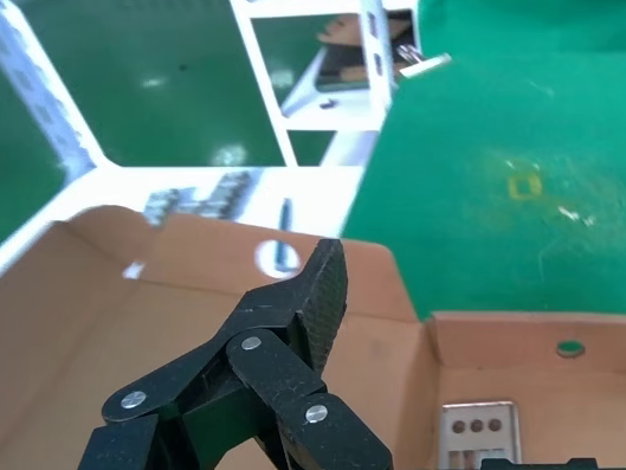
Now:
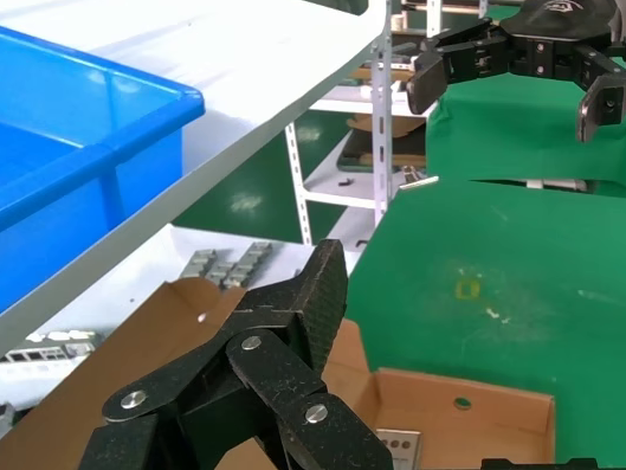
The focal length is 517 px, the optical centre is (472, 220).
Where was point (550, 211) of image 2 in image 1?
[607, 77]
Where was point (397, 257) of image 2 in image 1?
[417, 157]
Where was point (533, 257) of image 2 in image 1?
[602, 134]
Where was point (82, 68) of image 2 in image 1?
out of view
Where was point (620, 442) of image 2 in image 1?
out of view
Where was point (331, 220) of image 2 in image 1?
[320, 147]
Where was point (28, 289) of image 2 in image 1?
out of view
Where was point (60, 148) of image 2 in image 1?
out of view
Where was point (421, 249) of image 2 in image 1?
[449, 143]
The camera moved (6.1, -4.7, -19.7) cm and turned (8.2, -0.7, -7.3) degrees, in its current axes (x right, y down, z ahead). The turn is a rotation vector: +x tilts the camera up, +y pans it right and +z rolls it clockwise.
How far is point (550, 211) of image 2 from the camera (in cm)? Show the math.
Match in image 1: (607, 77)
Lens distortion: small
With the camera's turn undone = (607, 77) rotated by (-8.2, 0.7, 7.3) degrees = (622, 172)
Parallax in x = 622 - 550 = 72 px
Pixels from centre = 622 - 472 = 150 px
Depth = (focal length × move right - pixels from centre × move ahead) / parallax = (517 × 6.1 - 150 × (-19.7)) / 72 = (3153.7 - (-2955)) / 72 = 6108.7 / 72 = 84.8 cm
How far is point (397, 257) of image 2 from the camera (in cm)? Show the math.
Match in image 1: (417, 157)
Lens distortion: small
With the camera's turn undone = (417, 157) rotated by (-8.2, 0.7, 7.3) degrees = (427, 225)
Parallax in y = 225 - 257 = -32 px
Pixels from centre = 225 - 220 = 5 px
Depth = (focal length × move down - pixels from centre × move ahead) / parallax = (517 × (-4.7) - 5 × (-19.7)) / (-32) = (-2429.9 - (-98.5)) / (-32) = -2331.4 / (-32) = 72.9 cm
